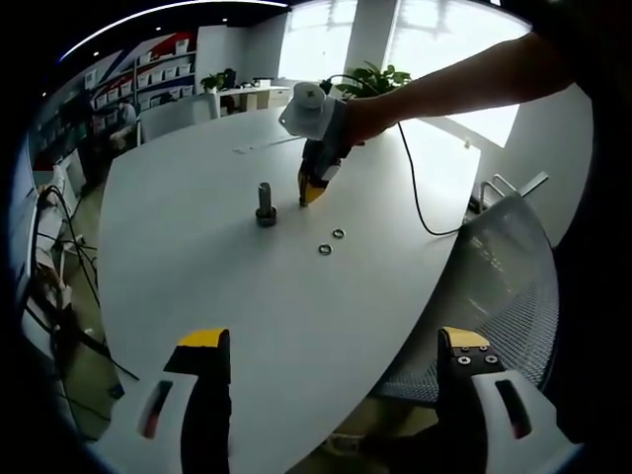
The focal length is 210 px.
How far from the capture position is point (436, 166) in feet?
2.272

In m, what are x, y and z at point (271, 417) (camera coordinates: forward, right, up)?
(0.140, -0.053, -0.165)

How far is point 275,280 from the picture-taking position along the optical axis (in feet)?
0.831

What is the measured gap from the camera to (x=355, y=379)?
0.591 ft

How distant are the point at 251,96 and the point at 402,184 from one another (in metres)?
3.263

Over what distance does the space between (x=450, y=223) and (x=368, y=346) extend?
1.133ft

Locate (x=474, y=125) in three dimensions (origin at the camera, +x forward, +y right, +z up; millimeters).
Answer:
(1841, 1838, 1454)

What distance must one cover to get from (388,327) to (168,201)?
452 mm

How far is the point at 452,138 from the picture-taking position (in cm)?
146.8

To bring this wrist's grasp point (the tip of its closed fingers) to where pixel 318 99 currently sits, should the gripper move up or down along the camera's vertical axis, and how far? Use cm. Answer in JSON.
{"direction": "up", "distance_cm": 22.5}

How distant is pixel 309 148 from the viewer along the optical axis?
0.320m

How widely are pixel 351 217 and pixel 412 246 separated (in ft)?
0.387

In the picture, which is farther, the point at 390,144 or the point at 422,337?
the point at 390,144

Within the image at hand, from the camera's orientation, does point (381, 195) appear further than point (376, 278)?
Yes

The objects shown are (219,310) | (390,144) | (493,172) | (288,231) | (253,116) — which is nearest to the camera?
(219,310)

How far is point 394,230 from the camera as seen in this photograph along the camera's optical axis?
359mm

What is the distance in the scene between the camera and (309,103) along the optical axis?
20.6 cm

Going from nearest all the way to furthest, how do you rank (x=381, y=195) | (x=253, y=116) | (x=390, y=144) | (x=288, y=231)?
(x=288, y=231)
(x=381, y=195)
(x=390, y=144)
(x=253, y=116)

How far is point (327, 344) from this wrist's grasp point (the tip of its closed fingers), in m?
0.104

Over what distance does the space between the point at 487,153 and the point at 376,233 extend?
2707 millimetres

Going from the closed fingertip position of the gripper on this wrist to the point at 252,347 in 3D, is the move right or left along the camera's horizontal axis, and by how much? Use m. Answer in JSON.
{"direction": "left", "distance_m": 0.082}

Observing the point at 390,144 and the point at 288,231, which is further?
the point at 390,144

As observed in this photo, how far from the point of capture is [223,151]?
523 millimetres

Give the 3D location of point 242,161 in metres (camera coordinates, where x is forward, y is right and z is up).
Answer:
(0.482, -0.220, 0.208)

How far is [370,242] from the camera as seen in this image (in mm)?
328

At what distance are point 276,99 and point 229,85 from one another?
3.015ft

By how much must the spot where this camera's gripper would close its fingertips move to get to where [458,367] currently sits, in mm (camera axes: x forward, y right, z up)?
(-52, 52, 5)
